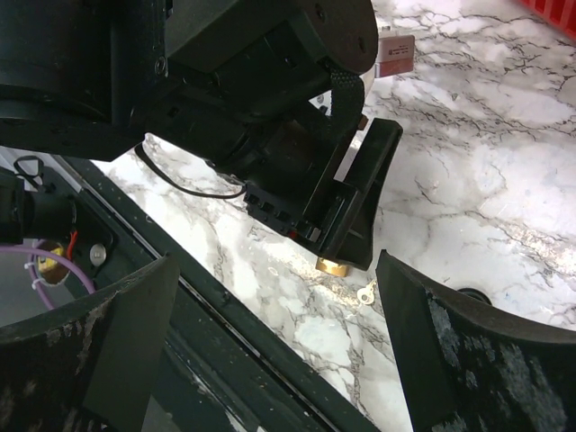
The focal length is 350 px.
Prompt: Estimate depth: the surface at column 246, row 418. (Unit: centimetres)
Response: 35.7

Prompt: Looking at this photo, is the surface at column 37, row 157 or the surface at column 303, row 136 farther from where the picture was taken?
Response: surface at column 37, row 157

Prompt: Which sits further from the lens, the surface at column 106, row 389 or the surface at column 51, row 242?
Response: surface at column 51, row 242

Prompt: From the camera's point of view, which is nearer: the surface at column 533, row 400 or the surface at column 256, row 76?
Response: surface at column 533, row 400

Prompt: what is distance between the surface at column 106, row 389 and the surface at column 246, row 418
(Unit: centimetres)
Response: 30.8

